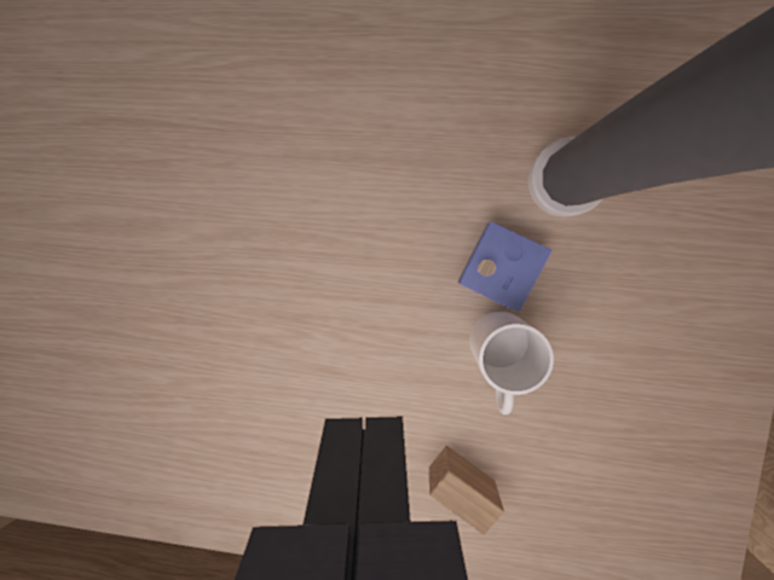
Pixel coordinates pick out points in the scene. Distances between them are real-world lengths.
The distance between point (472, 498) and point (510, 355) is 17.5 cm.
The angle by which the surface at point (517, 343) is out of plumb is 90°.
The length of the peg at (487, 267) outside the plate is 0.9 cm.
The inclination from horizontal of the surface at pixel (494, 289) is 0°.
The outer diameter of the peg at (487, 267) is 2.0 cm.
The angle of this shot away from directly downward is 8°.
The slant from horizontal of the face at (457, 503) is 0°.
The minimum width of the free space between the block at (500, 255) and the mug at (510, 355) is 0.6 cm.
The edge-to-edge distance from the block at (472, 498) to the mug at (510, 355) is 9.1 cm.
